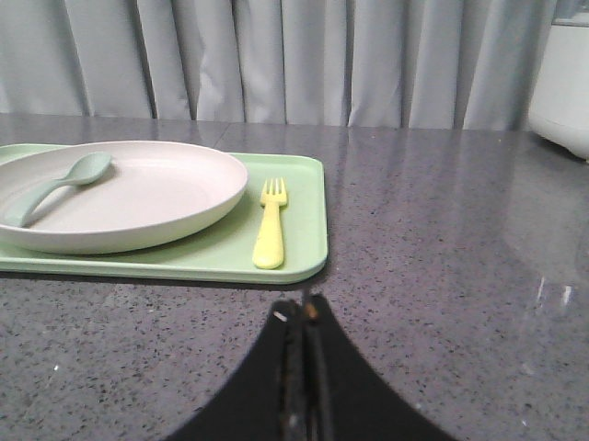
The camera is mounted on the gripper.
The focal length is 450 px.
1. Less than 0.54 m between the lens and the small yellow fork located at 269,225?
yes
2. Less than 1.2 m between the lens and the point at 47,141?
yes
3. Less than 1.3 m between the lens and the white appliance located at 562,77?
yes
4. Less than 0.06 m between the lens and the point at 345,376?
no
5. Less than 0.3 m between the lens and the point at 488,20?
no
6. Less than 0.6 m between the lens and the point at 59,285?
yes
